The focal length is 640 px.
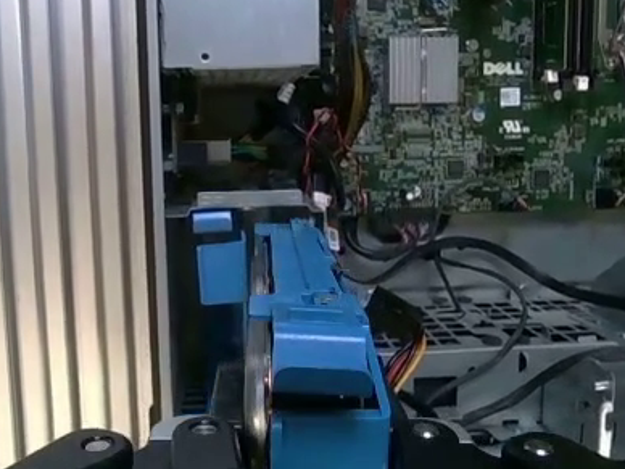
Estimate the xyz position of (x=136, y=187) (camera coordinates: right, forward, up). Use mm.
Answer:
(-116, 410, 31)

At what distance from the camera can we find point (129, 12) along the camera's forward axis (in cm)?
39.1

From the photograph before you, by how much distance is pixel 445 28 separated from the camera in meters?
0.399

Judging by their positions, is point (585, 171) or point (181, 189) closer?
point (181, 189)

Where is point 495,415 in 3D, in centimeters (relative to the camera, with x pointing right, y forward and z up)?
(9.8, 36.1, -9.7)

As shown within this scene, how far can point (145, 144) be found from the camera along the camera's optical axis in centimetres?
25.8

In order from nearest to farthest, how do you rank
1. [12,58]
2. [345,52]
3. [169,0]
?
[169,0]
[345,52]
[12,58]

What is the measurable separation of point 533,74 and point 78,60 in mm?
291

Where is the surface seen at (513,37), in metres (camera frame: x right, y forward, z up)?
(0.126, 0.408, 0.125)

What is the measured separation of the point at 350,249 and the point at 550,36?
183mm

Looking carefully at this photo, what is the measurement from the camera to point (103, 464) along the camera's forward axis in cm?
10.2

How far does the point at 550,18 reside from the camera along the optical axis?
0.405 meters

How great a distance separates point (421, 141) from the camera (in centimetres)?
41.0

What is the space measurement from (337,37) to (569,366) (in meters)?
0.205

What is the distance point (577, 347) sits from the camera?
13.95 inches

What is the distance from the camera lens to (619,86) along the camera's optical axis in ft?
1.394

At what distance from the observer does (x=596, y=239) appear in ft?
1.475

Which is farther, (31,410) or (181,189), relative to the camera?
(31,410)

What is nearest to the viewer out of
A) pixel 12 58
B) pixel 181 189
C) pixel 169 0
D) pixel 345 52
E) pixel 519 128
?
pixel 169 0

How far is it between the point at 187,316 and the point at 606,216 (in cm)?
30.8

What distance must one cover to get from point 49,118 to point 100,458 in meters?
0.339

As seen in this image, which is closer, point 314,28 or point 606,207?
point 314,28

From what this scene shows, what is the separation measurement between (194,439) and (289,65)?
0.569 feet
